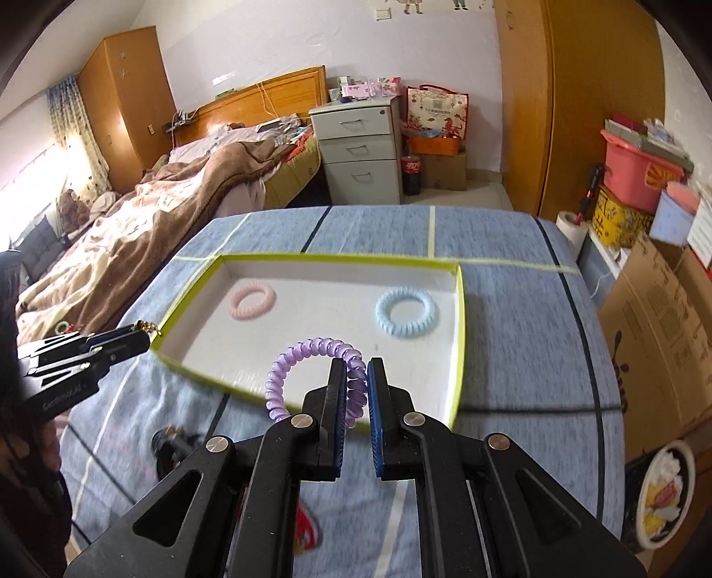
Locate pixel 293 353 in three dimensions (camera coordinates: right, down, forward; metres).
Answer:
(-0.030, 0.027, 0.131)

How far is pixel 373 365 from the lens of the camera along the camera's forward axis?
11.0cm

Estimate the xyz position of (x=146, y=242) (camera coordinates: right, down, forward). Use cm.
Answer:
(-60.9, -16.3, 62.2)

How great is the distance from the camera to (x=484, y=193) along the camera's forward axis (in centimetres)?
140.3

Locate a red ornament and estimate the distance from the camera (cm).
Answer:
(306, 529), 12.7 cm

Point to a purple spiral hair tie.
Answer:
(285, 368)

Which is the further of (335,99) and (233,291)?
(335,99)

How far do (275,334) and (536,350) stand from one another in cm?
23.2

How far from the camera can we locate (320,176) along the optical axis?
54.64 inches

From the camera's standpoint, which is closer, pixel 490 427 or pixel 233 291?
pixel 490 427

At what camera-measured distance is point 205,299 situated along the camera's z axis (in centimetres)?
28.9

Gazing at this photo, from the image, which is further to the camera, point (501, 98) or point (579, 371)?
point (501, 98)

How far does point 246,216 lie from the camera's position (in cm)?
44.1

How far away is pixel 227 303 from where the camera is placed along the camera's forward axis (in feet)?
0.95

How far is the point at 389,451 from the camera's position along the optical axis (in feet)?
0.22

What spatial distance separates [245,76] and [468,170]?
1.68 meters

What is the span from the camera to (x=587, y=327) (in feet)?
0.62

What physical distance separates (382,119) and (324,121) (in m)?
0.28

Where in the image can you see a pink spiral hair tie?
(252,298)

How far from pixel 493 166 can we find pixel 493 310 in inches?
65.28
